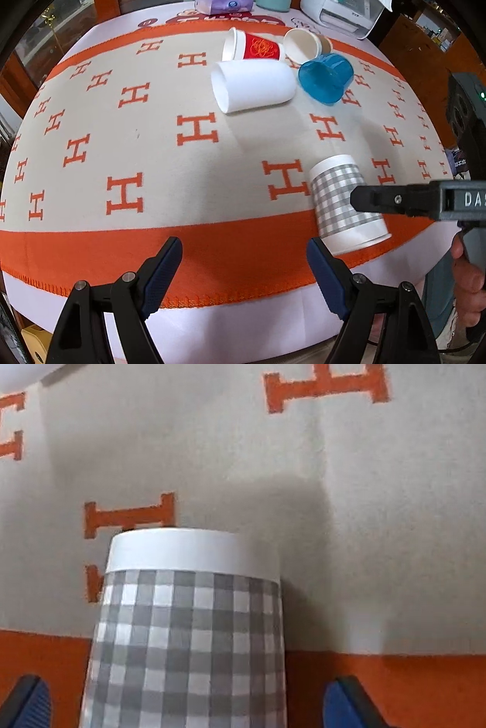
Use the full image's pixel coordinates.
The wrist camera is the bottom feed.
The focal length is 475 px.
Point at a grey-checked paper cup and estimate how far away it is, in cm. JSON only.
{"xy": [186, 689], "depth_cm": 11.5}
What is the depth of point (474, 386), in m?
0.13
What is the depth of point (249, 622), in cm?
12.4
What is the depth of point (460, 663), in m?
0.13
